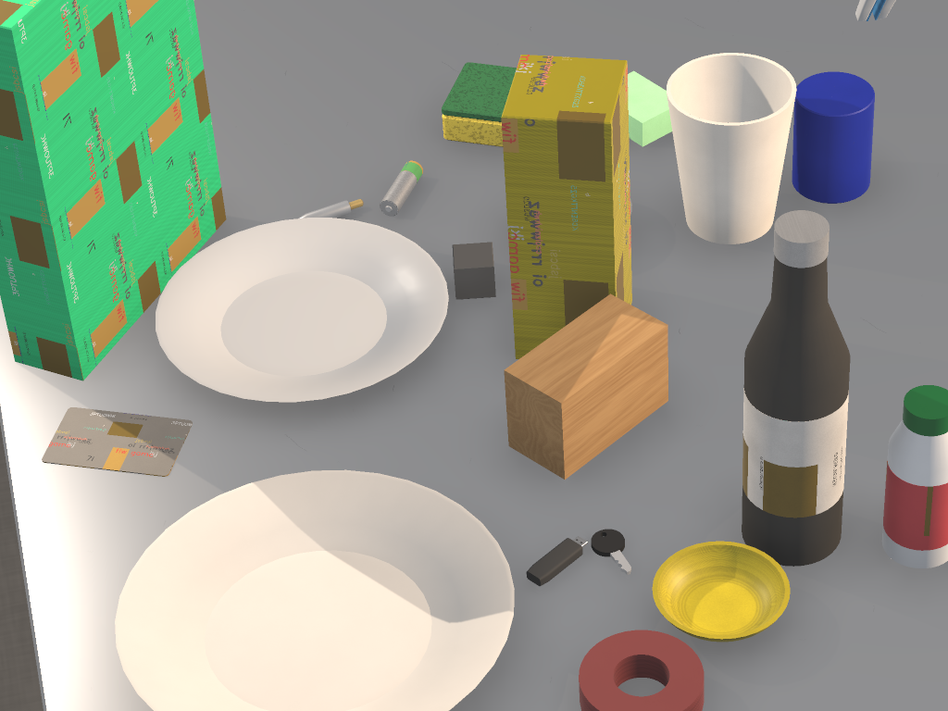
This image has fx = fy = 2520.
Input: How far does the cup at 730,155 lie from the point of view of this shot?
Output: 1.69 meters.
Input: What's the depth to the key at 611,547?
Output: 1.52 meters.
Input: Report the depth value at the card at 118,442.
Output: 1.62 meters.
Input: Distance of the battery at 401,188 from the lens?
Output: 1.80 meters.
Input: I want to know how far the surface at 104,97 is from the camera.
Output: 1.61 meters.
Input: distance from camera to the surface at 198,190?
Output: 1.76 meters.
